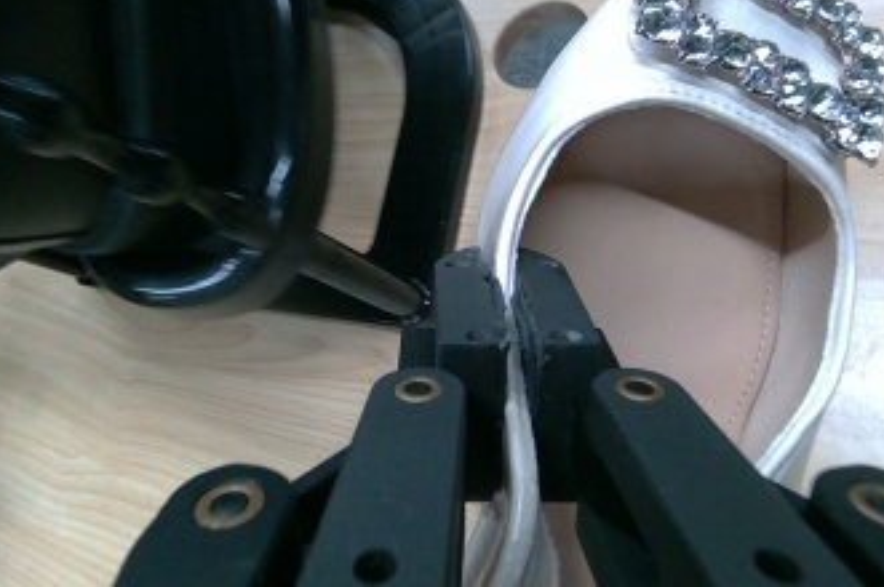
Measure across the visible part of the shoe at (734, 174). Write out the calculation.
Real span ~ 6.8 cm
Edges: (563, 56), (853, 256)
Apparent span = sqrt((853 - 563)**2 + (256 - 56)**2) = 352 px
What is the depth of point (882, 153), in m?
0.204
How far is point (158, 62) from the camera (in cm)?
16.0
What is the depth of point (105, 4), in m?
0.149
